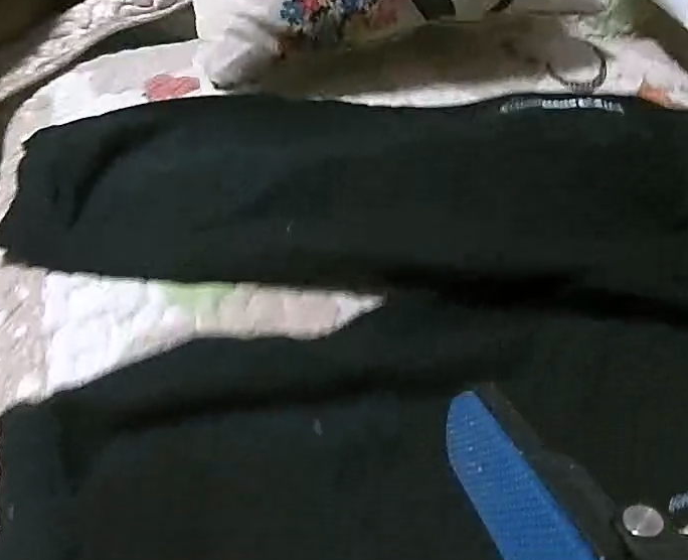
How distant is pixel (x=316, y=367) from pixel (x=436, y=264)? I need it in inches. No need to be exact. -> 4 inches or so.
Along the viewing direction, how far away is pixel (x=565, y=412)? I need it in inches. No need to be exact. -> Looks like 13 inches.
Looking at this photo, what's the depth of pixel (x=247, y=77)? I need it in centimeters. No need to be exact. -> Estimated at 43 centimeters.
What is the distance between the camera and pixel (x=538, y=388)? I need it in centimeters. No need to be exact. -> Roughly 33 centimeters from the viewpoint.
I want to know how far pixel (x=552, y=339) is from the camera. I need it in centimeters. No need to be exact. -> It's roughly 36 centimeters from the lens.
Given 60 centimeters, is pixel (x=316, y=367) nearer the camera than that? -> Yes
